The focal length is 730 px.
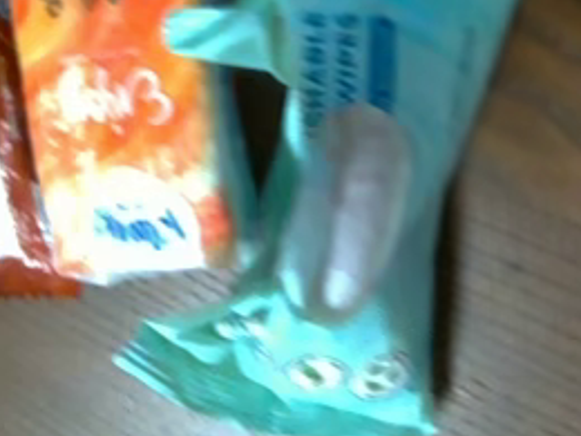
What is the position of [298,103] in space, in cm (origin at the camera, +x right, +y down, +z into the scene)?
(0.1, -2.1, 13.3)

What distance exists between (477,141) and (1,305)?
0.151m

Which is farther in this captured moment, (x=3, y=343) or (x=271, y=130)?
(x=3, y=343)

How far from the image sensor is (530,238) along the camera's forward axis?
6.92 inches

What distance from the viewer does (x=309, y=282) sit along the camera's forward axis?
0.144m

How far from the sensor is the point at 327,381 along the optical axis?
6.17 inches

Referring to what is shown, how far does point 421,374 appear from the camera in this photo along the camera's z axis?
16.7 centimetres

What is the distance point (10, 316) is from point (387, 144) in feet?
0.475

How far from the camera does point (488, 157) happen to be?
0.175 meters

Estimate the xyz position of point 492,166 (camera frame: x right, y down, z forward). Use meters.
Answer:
(0.049, -0.013, 0.175)

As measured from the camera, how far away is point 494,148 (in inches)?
6.85

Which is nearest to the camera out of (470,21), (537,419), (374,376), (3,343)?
(470,21)

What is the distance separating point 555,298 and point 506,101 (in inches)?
1.93

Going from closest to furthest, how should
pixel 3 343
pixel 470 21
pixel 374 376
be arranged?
pixel 470 21, pixel 374 376, pixel 3 343

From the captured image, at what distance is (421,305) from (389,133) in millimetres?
46

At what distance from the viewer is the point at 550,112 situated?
16.9cm

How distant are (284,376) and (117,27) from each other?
3.42 inches

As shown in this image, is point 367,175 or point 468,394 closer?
point 367,175

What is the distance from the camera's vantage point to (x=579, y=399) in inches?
7.09

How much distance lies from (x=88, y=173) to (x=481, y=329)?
0.341ft

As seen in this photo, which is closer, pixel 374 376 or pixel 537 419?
pixel 374 376

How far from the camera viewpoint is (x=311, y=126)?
5.28 inches

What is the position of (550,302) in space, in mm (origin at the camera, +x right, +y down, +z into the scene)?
(63, 20, 177)
